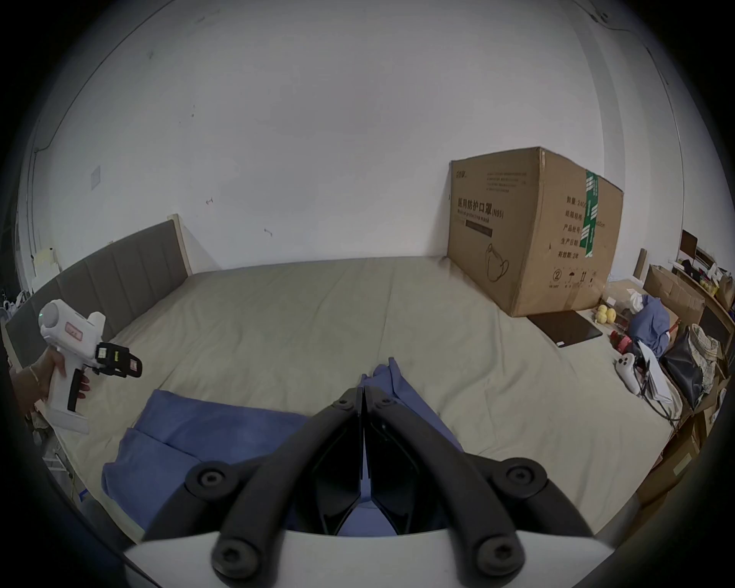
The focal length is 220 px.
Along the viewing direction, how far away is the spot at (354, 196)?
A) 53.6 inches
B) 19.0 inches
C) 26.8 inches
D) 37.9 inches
D
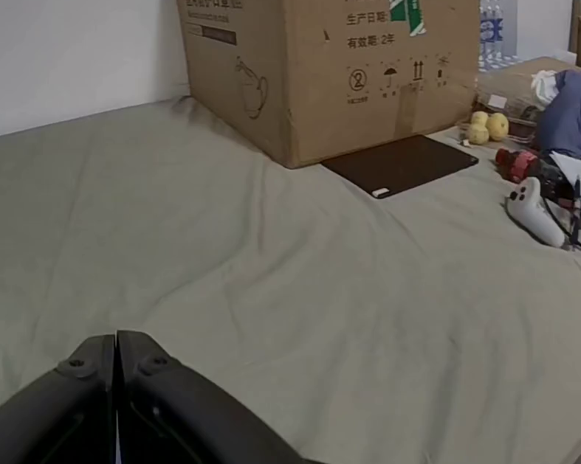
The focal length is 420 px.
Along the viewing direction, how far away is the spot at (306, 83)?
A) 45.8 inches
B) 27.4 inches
B
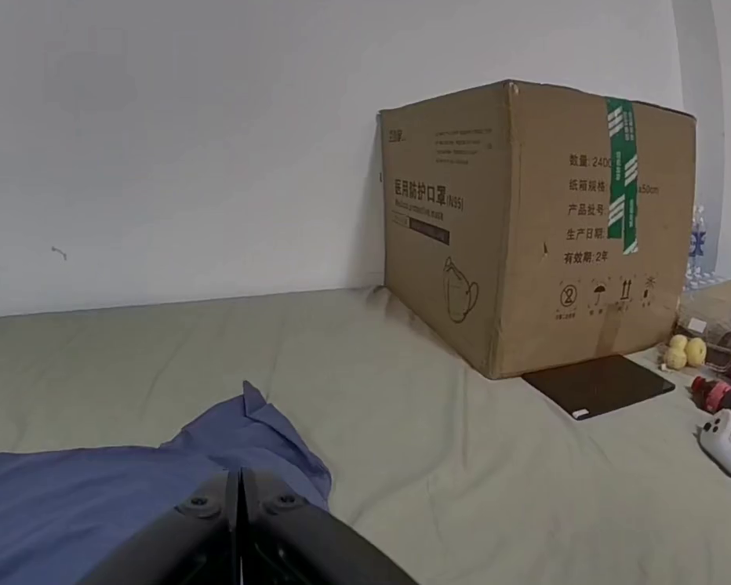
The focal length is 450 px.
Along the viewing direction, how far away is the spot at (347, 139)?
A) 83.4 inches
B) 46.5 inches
B
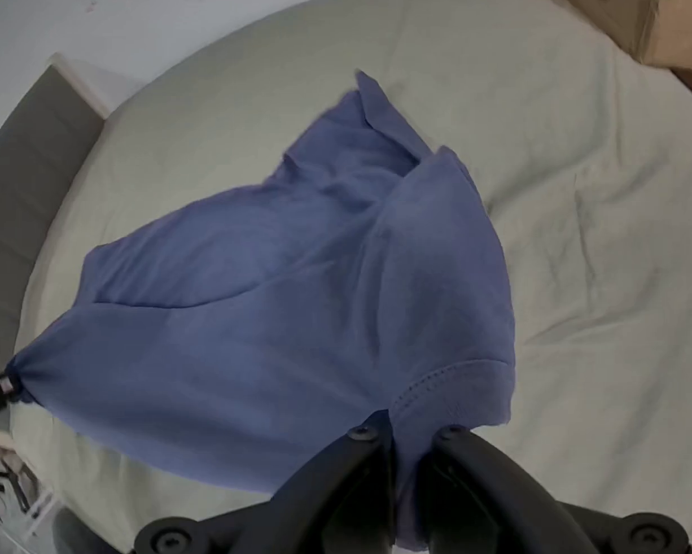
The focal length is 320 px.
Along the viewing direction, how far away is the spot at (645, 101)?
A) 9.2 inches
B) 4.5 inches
A
